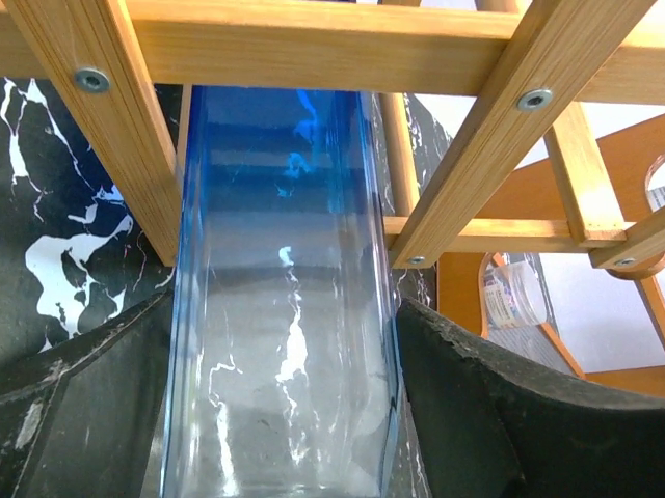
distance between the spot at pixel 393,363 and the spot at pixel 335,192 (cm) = 5
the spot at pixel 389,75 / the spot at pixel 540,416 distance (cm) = 8
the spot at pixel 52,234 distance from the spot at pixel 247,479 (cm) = 12
